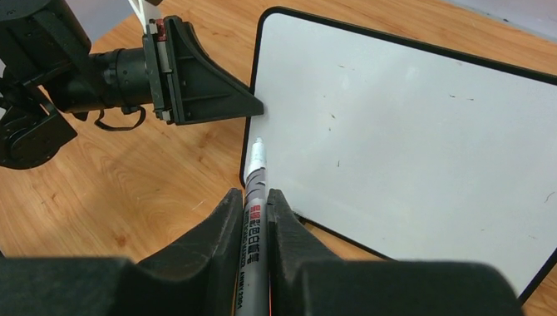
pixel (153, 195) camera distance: 46.1 cm
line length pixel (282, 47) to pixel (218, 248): 27.2 cm
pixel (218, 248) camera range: 8.7 cm
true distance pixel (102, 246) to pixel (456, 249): 39.2 cm
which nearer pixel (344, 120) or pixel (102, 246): Pixel (344, 120)
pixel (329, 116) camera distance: 33.3 cm
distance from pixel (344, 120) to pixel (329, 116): 1.5 cm
